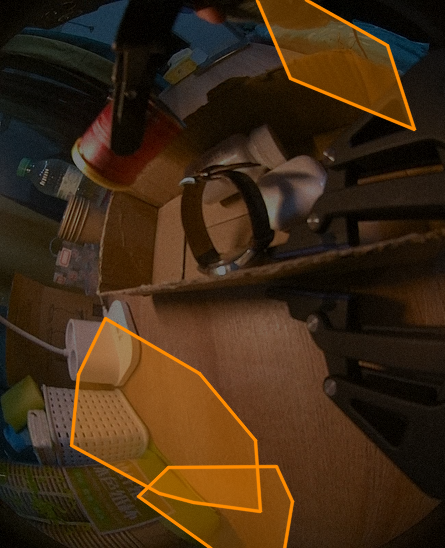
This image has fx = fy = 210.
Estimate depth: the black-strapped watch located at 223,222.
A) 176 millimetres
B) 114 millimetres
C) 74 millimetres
A)
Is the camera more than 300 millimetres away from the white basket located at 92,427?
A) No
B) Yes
A)
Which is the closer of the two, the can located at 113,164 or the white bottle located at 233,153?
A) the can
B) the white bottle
A)
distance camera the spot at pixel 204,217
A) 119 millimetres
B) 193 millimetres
B)
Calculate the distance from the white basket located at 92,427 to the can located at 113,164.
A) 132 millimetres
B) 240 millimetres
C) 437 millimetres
B)
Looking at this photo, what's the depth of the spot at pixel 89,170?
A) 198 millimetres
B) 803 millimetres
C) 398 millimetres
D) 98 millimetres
D)
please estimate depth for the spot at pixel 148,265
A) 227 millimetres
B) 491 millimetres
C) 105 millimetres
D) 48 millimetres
A)
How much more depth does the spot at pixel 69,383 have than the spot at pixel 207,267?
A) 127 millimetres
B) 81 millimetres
B)
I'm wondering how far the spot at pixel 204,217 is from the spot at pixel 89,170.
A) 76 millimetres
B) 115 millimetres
B)
